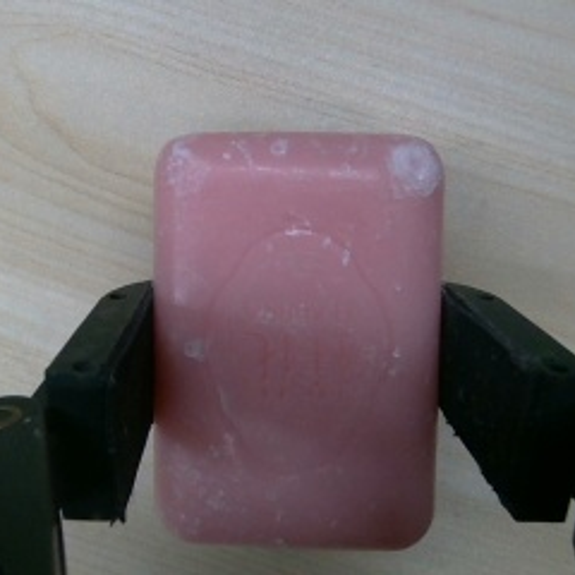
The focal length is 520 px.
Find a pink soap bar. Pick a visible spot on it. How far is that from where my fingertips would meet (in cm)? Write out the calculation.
Where the fingertips would meet: pixel (291, 317), depth ≈ 11.2 cm
Pink soap bar: pixel (298, 279), depth ≈ 8.4 cm
Ahead = object depth - fingertip depth = 8.4 - 11.2 = -2.8 cm
Right of the fingertips ≈ -0.1 cm
Down from the fingertips ≈ -0.8 cm
Total distance = √(ahead² + right² + down²) = √((-2.8)² + (-0.1)² + (-0.8)²) = 2.9 cm
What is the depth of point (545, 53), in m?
0.124
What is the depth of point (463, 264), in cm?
12.7
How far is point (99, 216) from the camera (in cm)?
13.1
